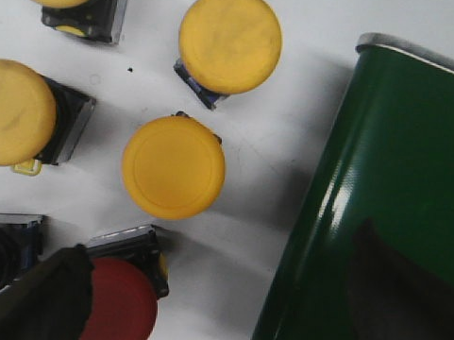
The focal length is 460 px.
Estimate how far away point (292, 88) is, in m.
0.245
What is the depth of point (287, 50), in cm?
24.4
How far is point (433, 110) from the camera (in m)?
0.181
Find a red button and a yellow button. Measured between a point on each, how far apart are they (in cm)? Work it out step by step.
Red button: at (121, 321), depth ≈ 17.0 cm
Yellow button: at (230, 34), depth ≈ 16.9 cm
Difference across the image ≈ 11.2 cm
Depth difference = 17.0 - 16.9 = 0.1 cm
Distance = sqrt(difference across the image^2 + depth difference^2) = sqrt(11.2^2 + 0.1^2) = 11.2 cm
